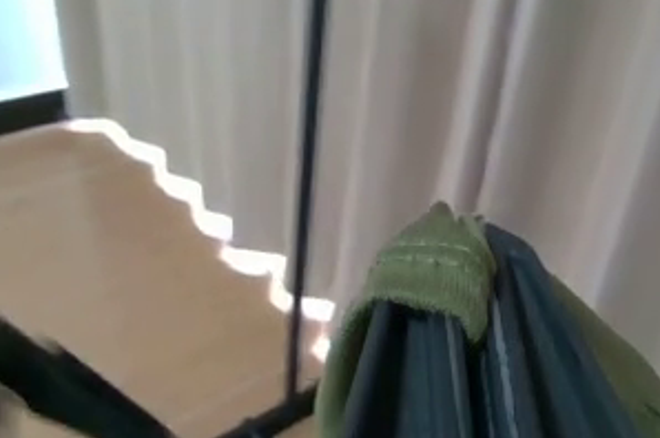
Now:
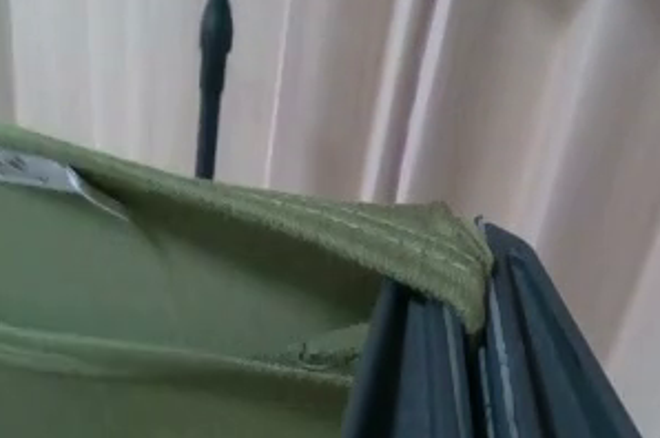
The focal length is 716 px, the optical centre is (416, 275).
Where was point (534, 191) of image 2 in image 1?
[655, 54]
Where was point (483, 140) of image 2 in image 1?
[597, 7]
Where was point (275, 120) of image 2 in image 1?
[375, 1]
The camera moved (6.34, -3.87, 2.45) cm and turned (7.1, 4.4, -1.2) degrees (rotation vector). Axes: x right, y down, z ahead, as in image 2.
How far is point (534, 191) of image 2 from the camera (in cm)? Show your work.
Match in image 1: (655, 54)
Lens distortion: small
Without the rotation = (655, 54) rotated by (-7.1, -4.4, 1.2) degrees = (593, 156)
Parallax in x = 593 - 534 = 59 px
Pixels from centre = 593 - 416 = 177 px
Depth = (focal length × move right - pixels from centre × move ahead) / parallax = (716 × 6.34 - 177 × 2.45) / 59 = (4539.44 - 433.65) / 59 = 4105.79 / 59 = 69.6 cm
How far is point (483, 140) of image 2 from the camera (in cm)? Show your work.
Match in image 1: (597, 7)
Lens distortion: small
Without the rotation = (597, 7) rotated by (-7.1, -4.4, 1.2) degrees = (538, 111)
Parallax in x = 538 - 483 = 55 px
Pixels from centre = 538 - 416 = 122 px
Depth = (focal length × move right - pixels from centre × move ahead) / parallax = (716 × 6.34 - 122 × 2.45) / 55 = (4539.44 - 298.9) / 55 = 4240.54 / 55 = 77.1 cm
